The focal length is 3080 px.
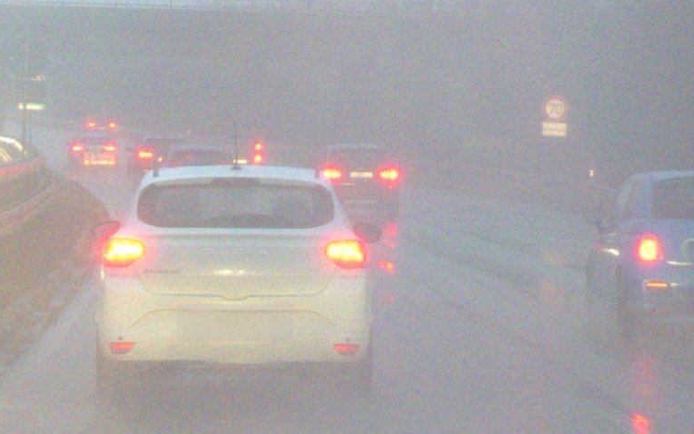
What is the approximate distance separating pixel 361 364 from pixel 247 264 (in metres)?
0.88

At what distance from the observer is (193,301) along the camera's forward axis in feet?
58.5

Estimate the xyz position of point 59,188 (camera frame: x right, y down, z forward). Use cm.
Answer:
(-166, -16, 1782)

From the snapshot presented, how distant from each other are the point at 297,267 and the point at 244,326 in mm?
462

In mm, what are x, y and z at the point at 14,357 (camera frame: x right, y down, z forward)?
(-1919, 809, 17801)

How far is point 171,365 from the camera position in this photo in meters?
17.8

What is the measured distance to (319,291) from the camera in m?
17.9

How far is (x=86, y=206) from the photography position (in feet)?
58.4

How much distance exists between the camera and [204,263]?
17907mm

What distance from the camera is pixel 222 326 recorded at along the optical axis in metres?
17.9

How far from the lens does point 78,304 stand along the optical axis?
706 inches

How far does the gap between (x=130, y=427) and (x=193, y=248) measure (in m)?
1.10

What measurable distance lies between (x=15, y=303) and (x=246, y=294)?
1350mm

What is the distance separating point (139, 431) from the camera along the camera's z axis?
17873mm

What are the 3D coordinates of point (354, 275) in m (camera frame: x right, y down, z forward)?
(0.04, 0.34, 17.96)

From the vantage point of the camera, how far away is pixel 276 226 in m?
17.9
